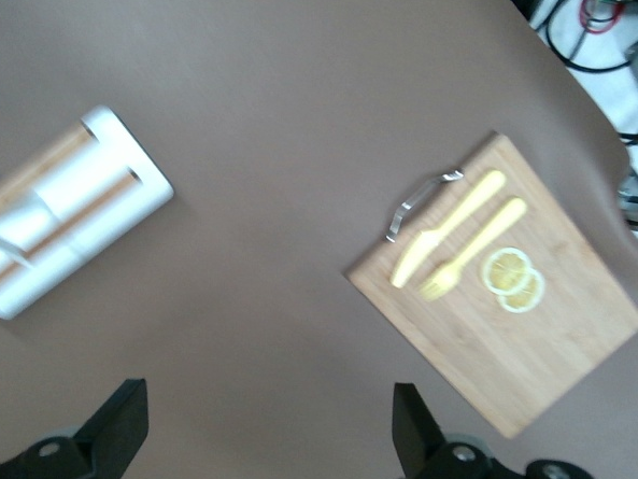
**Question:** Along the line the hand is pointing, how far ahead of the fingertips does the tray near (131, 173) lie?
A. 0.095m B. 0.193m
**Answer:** B

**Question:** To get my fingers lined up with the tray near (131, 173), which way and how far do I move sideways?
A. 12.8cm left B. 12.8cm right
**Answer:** A

